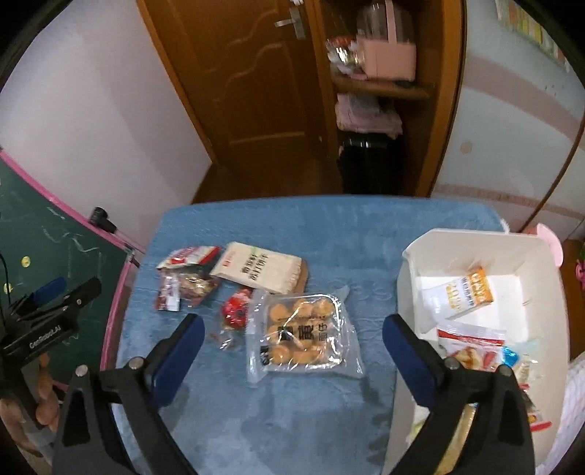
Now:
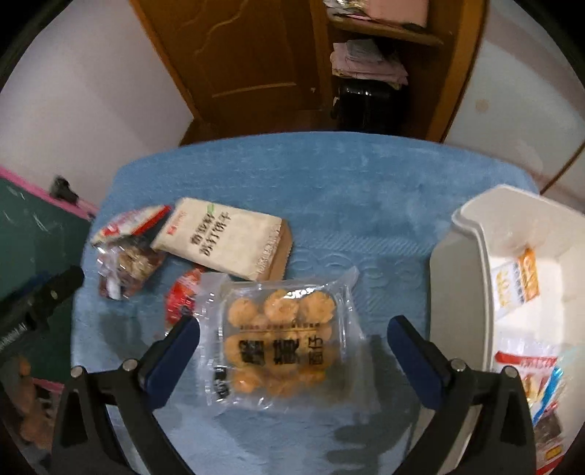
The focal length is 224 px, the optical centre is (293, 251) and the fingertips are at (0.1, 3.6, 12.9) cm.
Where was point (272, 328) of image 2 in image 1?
[298, 319]
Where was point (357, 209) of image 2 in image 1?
[350, 251]
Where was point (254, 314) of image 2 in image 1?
[286, 312]
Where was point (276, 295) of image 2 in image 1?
[299, 301]
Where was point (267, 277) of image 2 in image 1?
[294, 292]
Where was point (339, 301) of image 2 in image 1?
[336, 303]
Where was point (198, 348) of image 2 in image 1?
[249, 335]
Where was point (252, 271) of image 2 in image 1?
[284, 289]
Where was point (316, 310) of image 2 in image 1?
[323, 308]
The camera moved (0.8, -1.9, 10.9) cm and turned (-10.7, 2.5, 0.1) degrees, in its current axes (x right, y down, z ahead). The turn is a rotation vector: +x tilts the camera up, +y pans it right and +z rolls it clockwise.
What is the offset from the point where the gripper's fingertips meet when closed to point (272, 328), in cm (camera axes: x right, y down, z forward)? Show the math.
In image 1: (298, 319)
Lens distortion: small
Corrected for the turn = (298, 319) rotated by (10.7, -2.5, -0.1) degrees = (288, 275)
Disparity in y = 275 - 328 = -53 px
Pixels from centre = 275 - 251 = 24 px
Depth = (focal length × move down - pixels from centre × move ahead) / disparity = (224 × (-1.9) - 24 × 10.9) / (-53) = (-425.6 - 261.6) / (-53) = -687.2 / (-53) = 13.0 cm
Right of the camera = (x - centre x) × depth / focal length = (272 - 293) × 13.0 / 224 = -1.2 cm
Down from the camera = (y - centre y) × depth / focal length = (328 - 251) × 13.0 / 224 = 4.5 cm
From the fingertips = (right, down, depth) - fingertips = (-1.2, 4.5, 13.0) - (0.1, 3.6, 12.9) = (-1.3, 0.9, 0.1) cm
If I closed now, would that point be between the fingertips? yes
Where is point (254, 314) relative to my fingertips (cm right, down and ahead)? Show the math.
In image 1: (286, 312)
Lens distortion: small
Corrected for the turn = (286, 312) rotated by (10.7, -2.5, -0.1) degrees = (277, 269)
Disparity in y = 269 - 314 = -45 px
Pixels from centre = 269 - 251 = 18 px
Depth = (focal length × move down - pixels from centre × move ahead) / disparity = (224 × (-1.9) - 18 × 10.9) / (-45) = (-425.6 - 196.2) / (-45) = -621.8 / (-45) = 13.8 cm
Right of the camera ≈ -2.5 cm
Down from the camera ≈ 4.0 cm
From the fingertips = (right, down, depth) - fingertips = (-2.5, 4.0, 13.8) - (0.1, 3.6, 12.9) = (-2.6, 0.4, 0.9) cm
If I closed now, would that point be between the fingertips? maybe
